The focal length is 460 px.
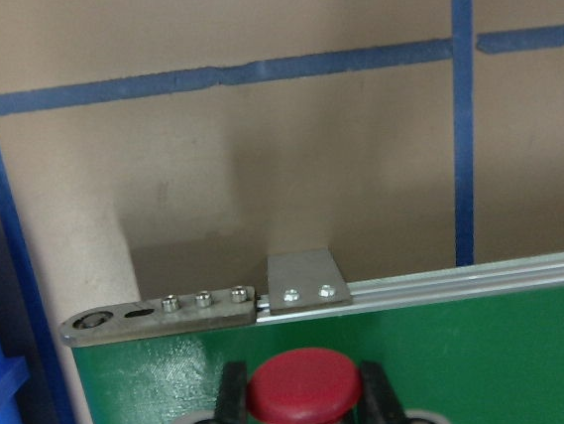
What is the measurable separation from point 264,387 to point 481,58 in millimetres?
187

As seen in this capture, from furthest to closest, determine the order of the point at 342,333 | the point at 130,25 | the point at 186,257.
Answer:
the point at 186,257 > the point at 130,25 > the point at 342,333

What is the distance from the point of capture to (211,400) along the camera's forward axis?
19.1cm

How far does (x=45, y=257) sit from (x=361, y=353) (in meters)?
0.174

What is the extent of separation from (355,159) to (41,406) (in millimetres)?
232

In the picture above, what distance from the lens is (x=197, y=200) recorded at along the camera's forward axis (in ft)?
0.791

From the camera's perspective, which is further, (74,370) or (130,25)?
(74,370)

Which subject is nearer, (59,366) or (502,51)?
(502,51)

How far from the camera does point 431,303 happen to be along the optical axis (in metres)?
0.182

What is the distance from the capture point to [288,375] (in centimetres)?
14.8

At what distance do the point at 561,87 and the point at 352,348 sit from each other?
169 mm

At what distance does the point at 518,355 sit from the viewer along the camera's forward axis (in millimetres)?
190

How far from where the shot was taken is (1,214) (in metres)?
0.239

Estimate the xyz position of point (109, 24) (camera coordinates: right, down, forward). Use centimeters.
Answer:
(-8.2, -8.9, 21.9)

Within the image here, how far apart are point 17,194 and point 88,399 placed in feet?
0.377

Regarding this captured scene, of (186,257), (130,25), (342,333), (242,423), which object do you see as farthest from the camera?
(186,257)

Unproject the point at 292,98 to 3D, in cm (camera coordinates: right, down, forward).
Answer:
(0.5, -5.6, 23.1)

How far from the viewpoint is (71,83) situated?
0.739 feet

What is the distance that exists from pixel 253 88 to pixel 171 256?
98mm

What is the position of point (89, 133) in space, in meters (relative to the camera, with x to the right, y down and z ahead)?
(-0.097, -0.040, 0.231)

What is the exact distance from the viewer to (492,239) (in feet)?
0.825

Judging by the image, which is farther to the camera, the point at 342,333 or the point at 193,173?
the point at 193,173

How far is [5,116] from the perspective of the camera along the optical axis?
0.228m
